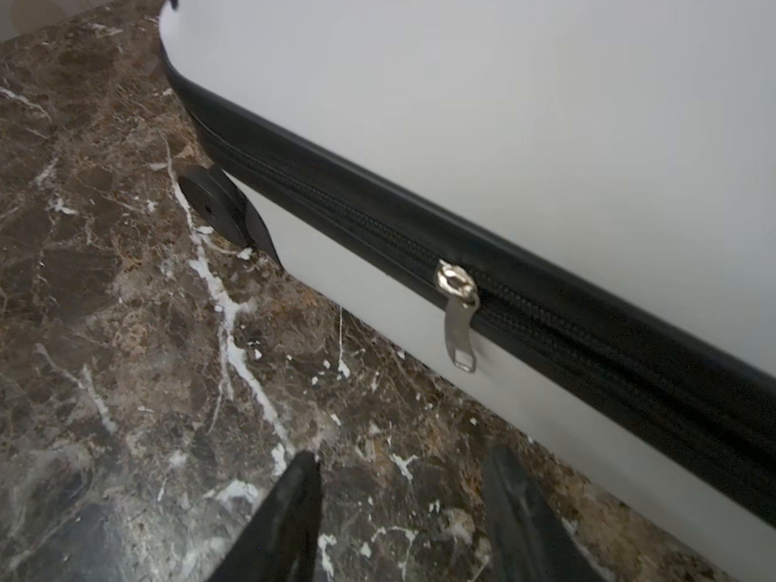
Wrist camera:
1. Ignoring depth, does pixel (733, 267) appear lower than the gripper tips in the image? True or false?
false
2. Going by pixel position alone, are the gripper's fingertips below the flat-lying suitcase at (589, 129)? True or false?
true
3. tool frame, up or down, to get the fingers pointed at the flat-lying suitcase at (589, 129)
up
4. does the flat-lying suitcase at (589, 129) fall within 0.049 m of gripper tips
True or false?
false
